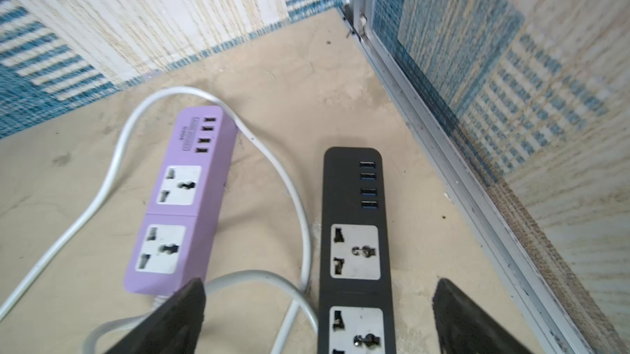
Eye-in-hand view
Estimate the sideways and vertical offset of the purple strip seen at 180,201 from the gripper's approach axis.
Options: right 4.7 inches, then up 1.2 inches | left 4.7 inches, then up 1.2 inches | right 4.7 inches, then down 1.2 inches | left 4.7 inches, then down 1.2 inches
left 4.7 inches, then down 1.2 inches

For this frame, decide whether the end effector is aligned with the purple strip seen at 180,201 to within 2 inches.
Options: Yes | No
No

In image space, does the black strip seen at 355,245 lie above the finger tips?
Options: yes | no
yes

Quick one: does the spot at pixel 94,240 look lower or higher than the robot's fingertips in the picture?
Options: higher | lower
higher

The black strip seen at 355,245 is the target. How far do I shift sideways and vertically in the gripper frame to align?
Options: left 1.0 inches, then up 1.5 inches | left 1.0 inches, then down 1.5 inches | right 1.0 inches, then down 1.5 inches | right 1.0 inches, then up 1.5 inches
right 1.0 inches, then down 1.5 inches

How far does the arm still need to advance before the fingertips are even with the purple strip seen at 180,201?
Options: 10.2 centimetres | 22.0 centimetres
10.2 centimetres

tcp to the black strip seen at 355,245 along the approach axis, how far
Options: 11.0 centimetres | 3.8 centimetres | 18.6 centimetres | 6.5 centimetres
6.5 centimetres

